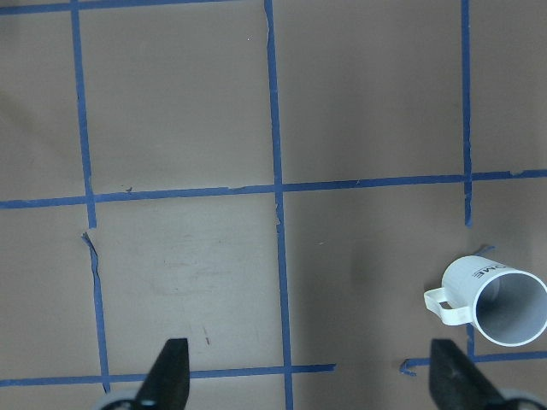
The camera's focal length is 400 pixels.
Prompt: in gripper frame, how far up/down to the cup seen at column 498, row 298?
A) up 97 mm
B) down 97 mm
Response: B

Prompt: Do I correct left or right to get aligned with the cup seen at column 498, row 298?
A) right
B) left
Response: A

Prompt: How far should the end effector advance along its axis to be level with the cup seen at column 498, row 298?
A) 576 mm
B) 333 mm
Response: B

